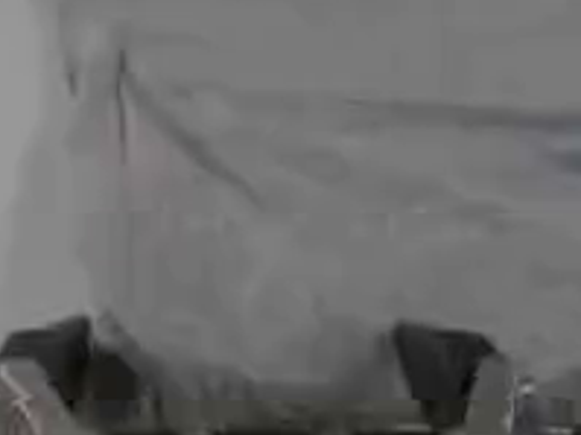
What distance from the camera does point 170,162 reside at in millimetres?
295

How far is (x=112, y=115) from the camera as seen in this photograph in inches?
12.10

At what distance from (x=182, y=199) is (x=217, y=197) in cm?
1.1

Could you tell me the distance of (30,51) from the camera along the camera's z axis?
0.325 m

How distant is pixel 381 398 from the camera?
0.242 meters

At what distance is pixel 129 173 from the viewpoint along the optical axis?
286 mm

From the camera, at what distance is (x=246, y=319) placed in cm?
24.9

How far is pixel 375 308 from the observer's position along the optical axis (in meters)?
0.262

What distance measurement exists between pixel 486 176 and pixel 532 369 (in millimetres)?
82

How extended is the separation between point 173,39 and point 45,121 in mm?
71

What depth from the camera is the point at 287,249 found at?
274 millimetres

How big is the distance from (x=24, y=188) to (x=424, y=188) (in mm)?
125

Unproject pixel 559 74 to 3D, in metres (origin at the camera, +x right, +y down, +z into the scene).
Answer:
(0.105, -0.057, 0.389)

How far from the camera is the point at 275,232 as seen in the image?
0.916 ft

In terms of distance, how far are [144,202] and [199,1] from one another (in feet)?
0.408

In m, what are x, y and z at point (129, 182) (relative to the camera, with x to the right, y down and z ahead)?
(-0.048, -0.011, 0.284)

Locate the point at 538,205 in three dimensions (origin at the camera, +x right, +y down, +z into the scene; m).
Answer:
(0.078, -0.005, 0.318)
